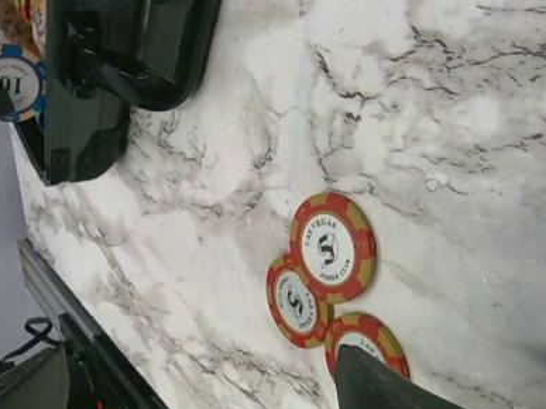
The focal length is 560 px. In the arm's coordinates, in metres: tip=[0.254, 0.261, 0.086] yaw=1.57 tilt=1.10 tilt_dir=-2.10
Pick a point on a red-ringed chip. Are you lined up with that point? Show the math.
Red-ringed chip: pixel (330, 233)
Going straight down, the gripper lands at: (394, 298)
Offset right in the picture: about -0.027 m
Offset up in the picture: about 0.017 m
Picture right, in the arm's axes = (cos(yaw), sin(yaw)) = (cos(1.57), sin(1.57)) = (0.001, 1.000)
Picture up, in the arm's axes = (-sin(yaw), cos(yaw)) = (-1.000, 0.001)
Move = offset right * picture right + offset up * picture up = -0.027 * (0.001, 1.000) + 0.017 * (-1.000, 0.001) = (-0.017, -0.027) m
Goal = tip + move = (0.254, 0.261) + (-0.017, -0.027) = (0.237, 0.234) m
Distance to move = sqrt((-0.017)^2 + (-0.027)^2) = 0.032 m
Lined up (within 0.02 m)? 0.032 >= 0.02, so no
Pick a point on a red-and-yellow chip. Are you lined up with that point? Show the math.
Red-and-yellow chip: pixel (359, 330)
Going straight down, the gripper lands at: (394, 298)
Offset right in the picture: about -0.012 m
Offset up in the picture: about -0.016 m
Picture right, in the arm's axes = (cos(yaw), sin(yaw)) = (cos(1.57), sin(1.57)) = (0.001, 1.000)
Picture up, in the arm's axes = (-sin(yaw), cos(yaw)) = (-1.000, 0.001)
Move = offset right * picture right + offset up * picture up = -0.012 * (0.001, 1.000) + (-0.016) * (-1.000, 0.001) = (0.016, -0.012) m
Goal = tip + move = (0.254, 0.261) + (0.016, -0.012) = (0.270, 0.249) m
Distance to move = sqrt(0.016^2 + (-0.012)^2) = 0.02000 m
Lined up (within 0.02 m)? 0.02000 >= 0.02, so no
